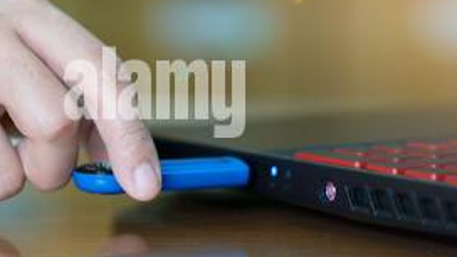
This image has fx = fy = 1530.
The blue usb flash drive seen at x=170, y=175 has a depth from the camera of 0.409 m.
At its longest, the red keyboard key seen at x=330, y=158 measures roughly 0.017 m.
